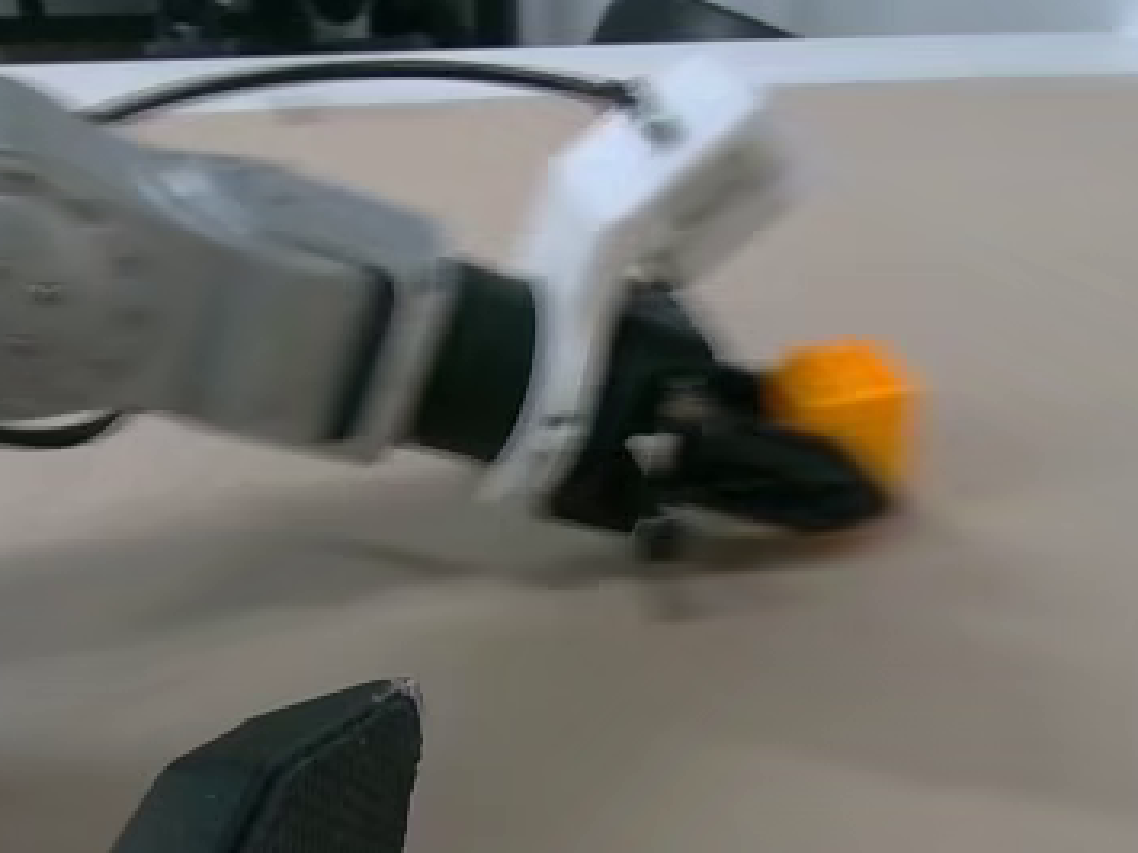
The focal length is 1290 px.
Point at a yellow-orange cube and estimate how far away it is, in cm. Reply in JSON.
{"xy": [851, 396], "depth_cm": 35.1}
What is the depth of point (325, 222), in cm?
27.6
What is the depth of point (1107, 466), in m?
0.408
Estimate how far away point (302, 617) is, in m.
0.318
